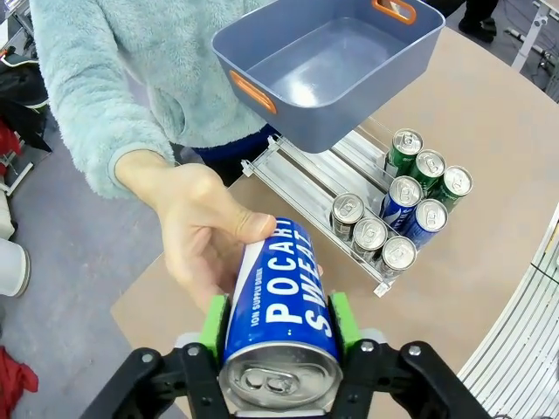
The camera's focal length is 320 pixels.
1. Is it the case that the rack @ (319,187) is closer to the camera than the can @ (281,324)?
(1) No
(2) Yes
1
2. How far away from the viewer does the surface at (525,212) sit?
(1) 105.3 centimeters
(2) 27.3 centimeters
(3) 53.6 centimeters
3
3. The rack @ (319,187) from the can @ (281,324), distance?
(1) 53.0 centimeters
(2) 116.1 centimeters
1
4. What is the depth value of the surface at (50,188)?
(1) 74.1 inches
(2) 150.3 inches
1
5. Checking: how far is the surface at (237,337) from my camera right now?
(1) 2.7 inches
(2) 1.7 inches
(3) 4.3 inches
3
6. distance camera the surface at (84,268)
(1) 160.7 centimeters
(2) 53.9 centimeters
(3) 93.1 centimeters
1
